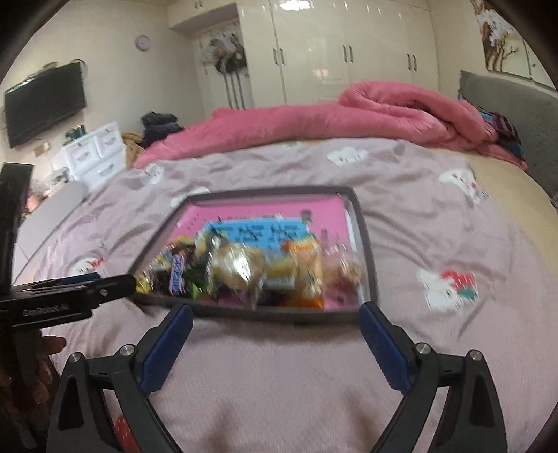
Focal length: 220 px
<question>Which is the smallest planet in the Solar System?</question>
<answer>Mercury</answer>
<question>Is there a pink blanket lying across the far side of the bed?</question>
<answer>Yes, a pink blanket is bunched up along the far side of the bed.</answer>
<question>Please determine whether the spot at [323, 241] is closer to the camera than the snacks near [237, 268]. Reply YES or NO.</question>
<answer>NO</answer>
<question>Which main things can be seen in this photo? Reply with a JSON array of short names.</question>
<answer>["bed", "patterned bed sheet", "open box", "wrapped packets", "pink blanket", "cupboard", "monitor", "white drawers", "black gripper fingers"]</answer>
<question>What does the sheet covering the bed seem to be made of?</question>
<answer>It seems to be made of woven fabric, such as cotton.</answer>
